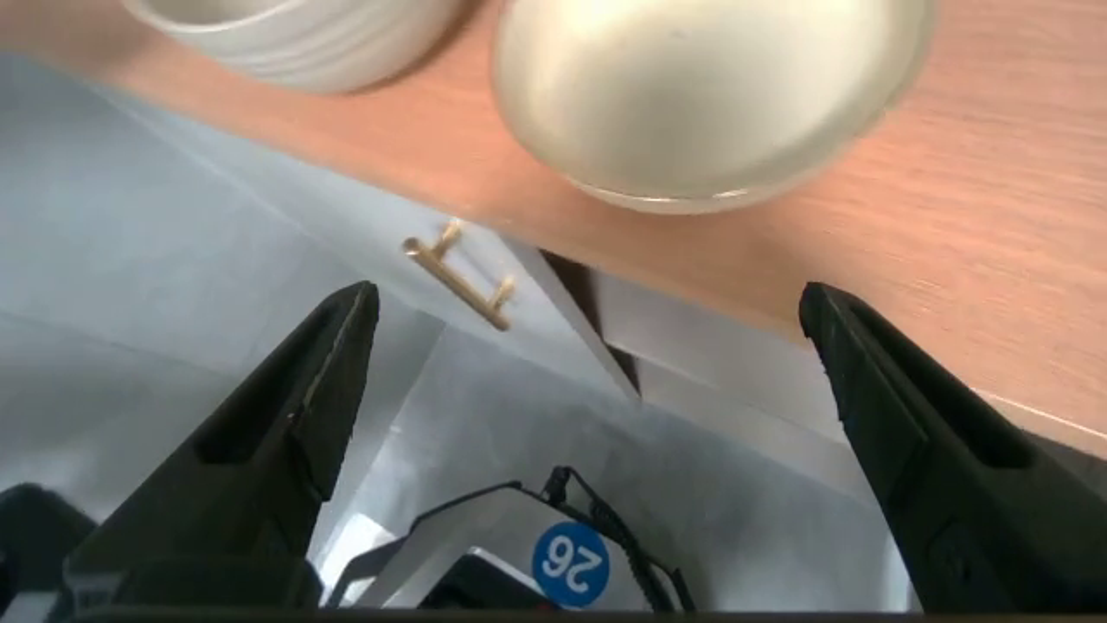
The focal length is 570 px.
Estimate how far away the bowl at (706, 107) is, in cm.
19.8
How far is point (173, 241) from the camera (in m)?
0.55
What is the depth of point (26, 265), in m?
0.46
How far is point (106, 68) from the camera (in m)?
0.34
